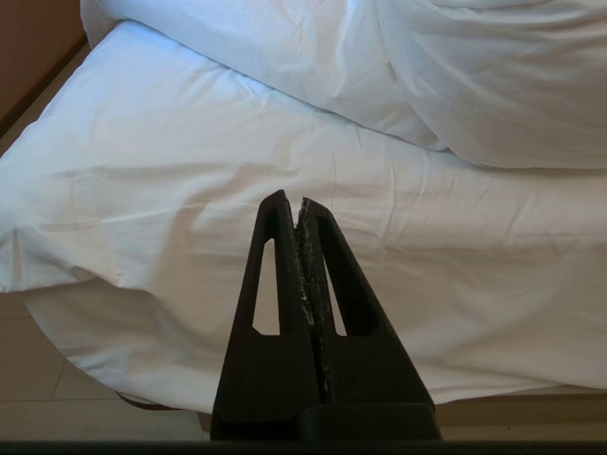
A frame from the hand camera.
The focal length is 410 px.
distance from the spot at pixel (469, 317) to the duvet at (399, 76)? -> Roughly 9.8in in a straight line.
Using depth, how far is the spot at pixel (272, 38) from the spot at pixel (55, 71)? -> The distance is about 70.3in.
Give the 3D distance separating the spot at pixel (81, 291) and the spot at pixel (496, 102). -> Roughly 16.2in in a straight line.
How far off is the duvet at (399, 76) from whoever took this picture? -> 14.7in or so.
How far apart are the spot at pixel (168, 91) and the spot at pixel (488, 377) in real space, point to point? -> I get 19.7in.
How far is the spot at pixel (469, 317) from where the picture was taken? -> Depth: 17.1in.
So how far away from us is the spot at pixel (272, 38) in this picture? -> That's 18.0in.
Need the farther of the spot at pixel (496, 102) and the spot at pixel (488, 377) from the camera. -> The spot at pixel (488, 377) is further away.
